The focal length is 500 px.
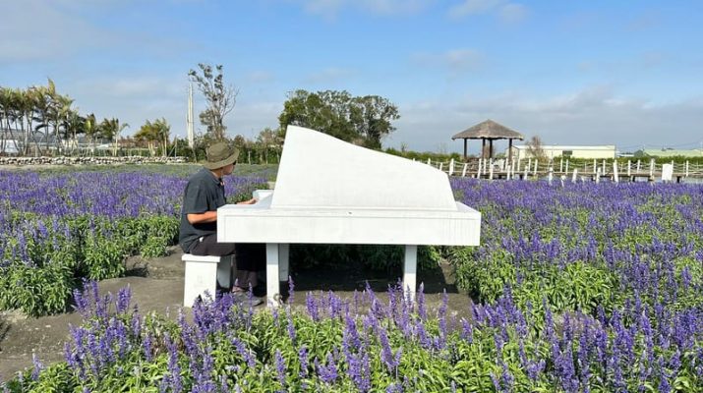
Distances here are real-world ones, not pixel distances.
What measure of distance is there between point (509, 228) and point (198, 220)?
3.91 m

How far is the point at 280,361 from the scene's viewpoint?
2.39 metres

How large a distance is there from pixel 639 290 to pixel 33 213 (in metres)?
7.35

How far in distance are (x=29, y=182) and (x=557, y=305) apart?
43.6ft

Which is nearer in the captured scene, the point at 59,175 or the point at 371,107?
the point at 59,175

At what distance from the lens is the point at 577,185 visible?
13383mm

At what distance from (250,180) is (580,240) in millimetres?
10758

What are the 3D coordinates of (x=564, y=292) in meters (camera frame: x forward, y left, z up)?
(4.13, -1.76, -0.79)

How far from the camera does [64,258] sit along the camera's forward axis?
16.0 feet

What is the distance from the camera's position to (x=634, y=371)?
246 cm

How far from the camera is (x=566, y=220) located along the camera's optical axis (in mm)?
6602

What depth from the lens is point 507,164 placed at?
30.4 metres

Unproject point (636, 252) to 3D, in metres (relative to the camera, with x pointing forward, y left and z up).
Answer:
(4.95, -2.82, -0.55)

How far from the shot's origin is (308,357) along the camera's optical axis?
279cm

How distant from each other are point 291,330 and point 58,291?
2.78 m

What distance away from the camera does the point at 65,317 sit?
4.42 metres

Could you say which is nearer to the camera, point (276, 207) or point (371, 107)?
point (276, 207)

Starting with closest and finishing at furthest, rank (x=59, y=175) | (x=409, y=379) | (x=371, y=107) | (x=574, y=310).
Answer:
(x=409, y=379)
(x=574, y=310)
(x=59, y=175)
(x=371, y=107)

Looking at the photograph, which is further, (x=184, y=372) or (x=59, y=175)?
(x=59, y=175)

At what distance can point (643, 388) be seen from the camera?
2344 millimetres

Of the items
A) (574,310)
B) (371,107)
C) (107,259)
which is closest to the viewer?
(574,310)

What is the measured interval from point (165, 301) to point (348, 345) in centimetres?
286

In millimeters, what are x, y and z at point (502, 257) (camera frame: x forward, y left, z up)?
(4773, -1444, -586)
